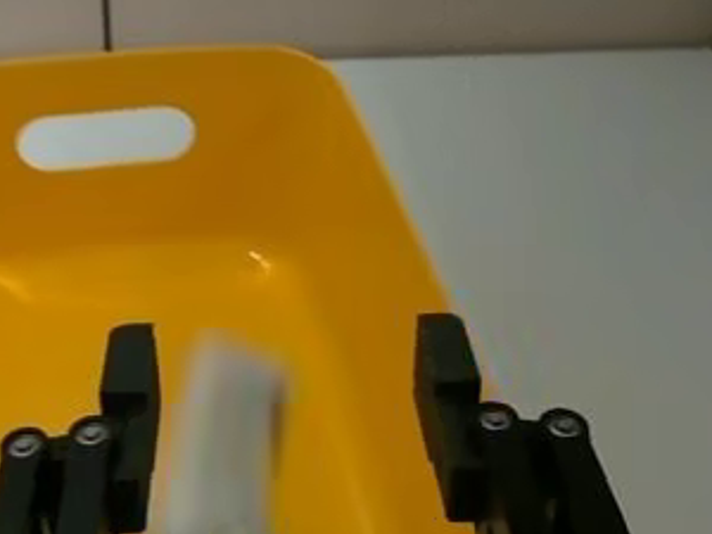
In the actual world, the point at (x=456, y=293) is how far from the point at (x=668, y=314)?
106 millimeters.
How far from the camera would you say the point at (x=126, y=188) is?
447 millimeters.
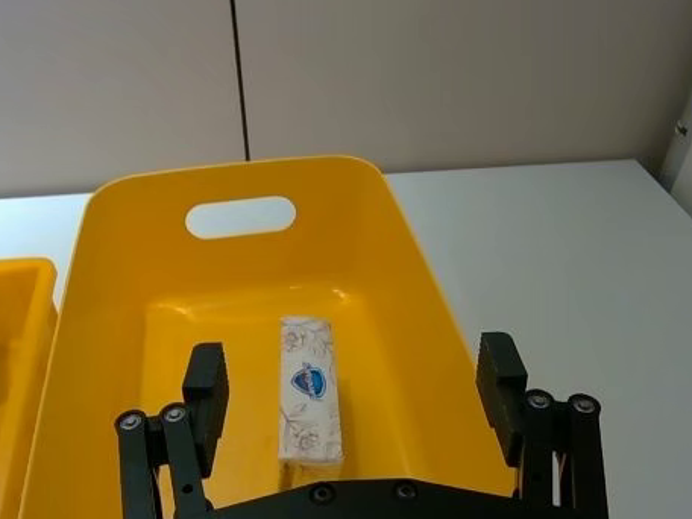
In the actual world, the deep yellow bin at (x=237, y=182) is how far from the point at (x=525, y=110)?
324 millimeters.
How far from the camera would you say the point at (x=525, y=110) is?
602 millimeters.
